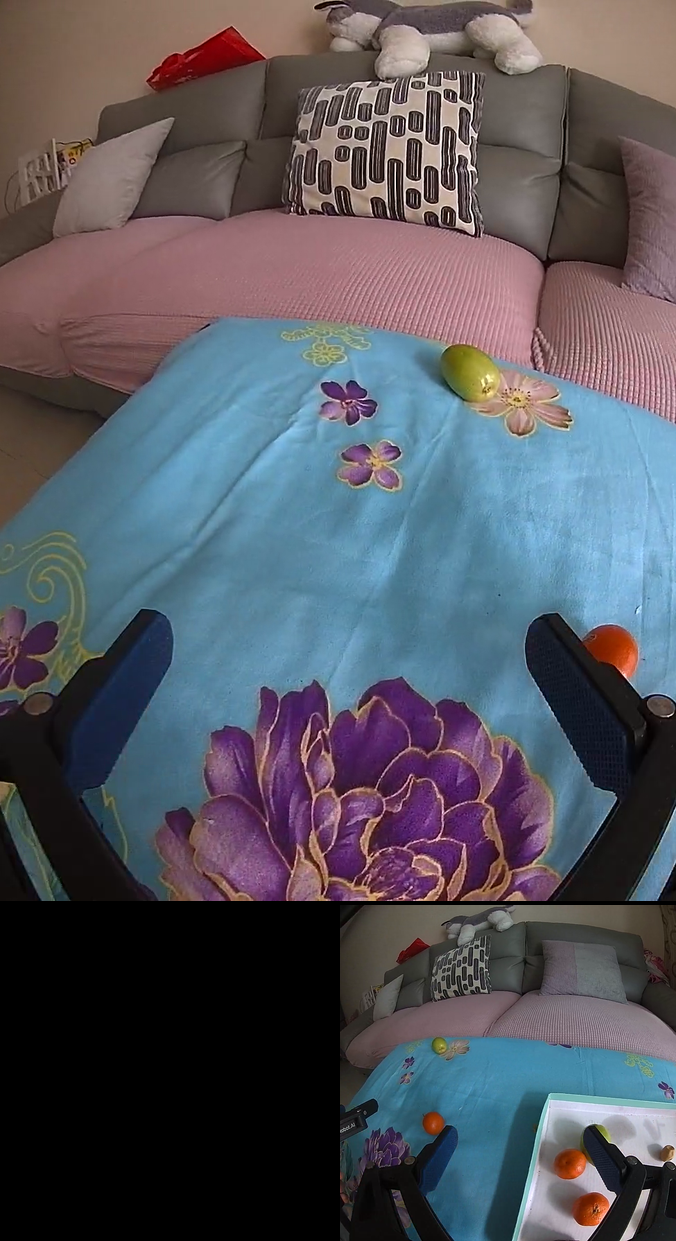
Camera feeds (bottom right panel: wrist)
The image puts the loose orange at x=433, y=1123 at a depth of 21 centimeters.
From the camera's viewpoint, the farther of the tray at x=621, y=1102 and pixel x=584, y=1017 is pixel x=584, y=1017.
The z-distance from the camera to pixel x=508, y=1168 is 17 centimeters.
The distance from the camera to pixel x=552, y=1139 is 18 centimeters.
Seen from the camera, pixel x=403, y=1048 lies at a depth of 43 centimeters.
